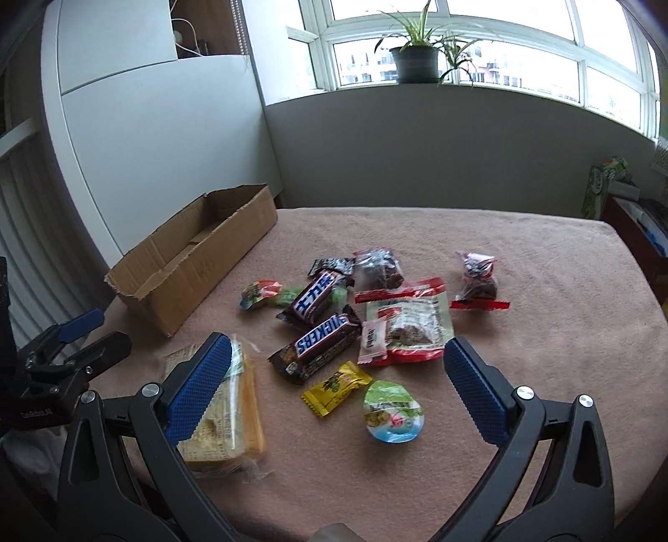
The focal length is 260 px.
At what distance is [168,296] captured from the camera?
0.737 ft

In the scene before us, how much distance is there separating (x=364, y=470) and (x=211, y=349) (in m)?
0.123

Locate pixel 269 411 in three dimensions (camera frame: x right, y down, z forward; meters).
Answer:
(-0.049, 0.112, 0.165)

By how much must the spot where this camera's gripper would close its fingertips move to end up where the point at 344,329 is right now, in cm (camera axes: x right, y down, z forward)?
(0.6, 1.6, 6.8)

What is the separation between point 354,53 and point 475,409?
161.7 centimetres

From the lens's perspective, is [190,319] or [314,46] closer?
[190,319]

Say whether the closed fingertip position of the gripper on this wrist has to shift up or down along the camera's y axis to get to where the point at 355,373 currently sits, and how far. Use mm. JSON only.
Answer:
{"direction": "down", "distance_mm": 46}

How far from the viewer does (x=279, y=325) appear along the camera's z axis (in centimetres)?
23.4

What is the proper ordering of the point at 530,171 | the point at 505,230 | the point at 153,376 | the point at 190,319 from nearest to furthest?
the point at 153,376 → the point at 190,319 → the point at 505,230 → the point at 530,171

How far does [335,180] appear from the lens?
822 mm

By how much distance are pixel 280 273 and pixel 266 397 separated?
156 millimetres

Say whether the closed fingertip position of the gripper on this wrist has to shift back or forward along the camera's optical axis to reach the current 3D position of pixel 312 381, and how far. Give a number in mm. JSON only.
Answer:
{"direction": "forward", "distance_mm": 53}

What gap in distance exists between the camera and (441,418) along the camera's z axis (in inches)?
5.50

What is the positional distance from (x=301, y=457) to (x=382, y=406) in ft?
0.218

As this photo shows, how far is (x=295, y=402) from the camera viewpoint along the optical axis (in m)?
0.169

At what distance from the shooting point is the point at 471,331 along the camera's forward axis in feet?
0.627

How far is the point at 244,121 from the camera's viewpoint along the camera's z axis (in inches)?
25.37

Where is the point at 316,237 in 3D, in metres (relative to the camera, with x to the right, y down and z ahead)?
(-0.025, -0.034, 0.346)

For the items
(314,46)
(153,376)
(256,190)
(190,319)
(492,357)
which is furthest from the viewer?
(314,46)

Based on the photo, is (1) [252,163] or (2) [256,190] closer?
(2) [256,190]

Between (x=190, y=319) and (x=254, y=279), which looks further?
(x=254, y=279)

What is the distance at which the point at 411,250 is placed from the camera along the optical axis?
29.0 cm

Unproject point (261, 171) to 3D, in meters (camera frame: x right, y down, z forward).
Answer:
(-0.235, -0.290, 0.762)

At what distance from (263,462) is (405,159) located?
77.6 centimetres

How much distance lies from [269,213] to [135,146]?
324mm

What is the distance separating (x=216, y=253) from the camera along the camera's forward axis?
28.4 centimetres

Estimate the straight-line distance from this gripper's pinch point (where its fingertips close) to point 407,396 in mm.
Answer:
78
